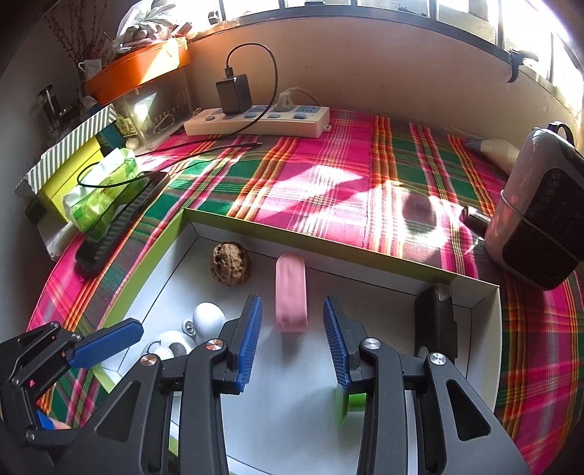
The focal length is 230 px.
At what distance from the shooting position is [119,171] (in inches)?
9.31

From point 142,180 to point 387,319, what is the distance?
338 mm

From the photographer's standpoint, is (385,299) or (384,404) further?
(385,299)

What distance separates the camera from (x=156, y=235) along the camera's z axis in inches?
7.86

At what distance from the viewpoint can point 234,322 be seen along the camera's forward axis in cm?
9.6

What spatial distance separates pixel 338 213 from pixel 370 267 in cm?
7.3

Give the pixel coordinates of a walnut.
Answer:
(231,267)

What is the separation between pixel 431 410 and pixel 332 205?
0.176m

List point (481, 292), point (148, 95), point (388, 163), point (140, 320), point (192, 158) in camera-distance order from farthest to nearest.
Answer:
point (148, 95)
point (192, 158)
point (388, 163)
point (140, 320)
point (481, 292)

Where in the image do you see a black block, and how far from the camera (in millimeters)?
(436, 322), 101 millimeters

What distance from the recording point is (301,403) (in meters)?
0.107

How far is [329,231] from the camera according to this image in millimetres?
181

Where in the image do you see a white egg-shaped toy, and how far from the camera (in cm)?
[166,345], 11.0 cm

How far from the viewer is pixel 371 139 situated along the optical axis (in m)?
0.278

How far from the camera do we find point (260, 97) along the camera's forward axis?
0.403m

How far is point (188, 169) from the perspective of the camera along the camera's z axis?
0.270 meters

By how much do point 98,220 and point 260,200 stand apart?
0.229 m

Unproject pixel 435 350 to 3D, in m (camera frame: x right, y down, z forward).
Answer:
(0.078, 0.056, 0.093)

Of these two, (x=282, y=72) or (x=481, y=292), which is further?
(x=282, y=72)

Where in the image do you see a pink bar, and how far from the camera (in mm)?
(291, 292), 126 mm

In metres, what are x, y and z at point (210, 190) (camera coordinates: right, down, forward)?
(-0.088, -0.060, 0.231)
